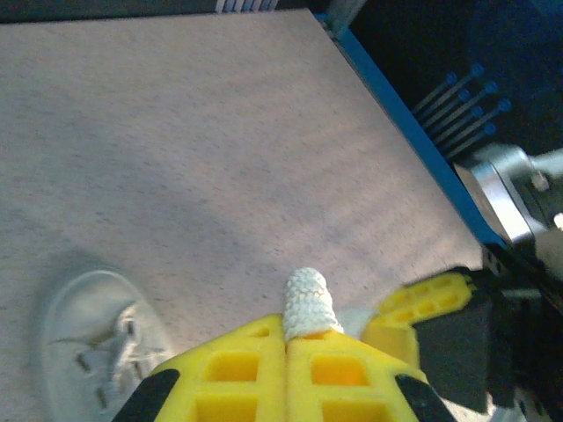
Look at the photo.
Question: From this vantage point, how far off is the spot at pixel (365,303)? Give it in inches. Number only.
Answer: 17.1

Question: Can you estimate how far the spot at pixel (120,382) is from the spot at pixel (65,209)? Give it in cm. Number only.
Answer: 17.7

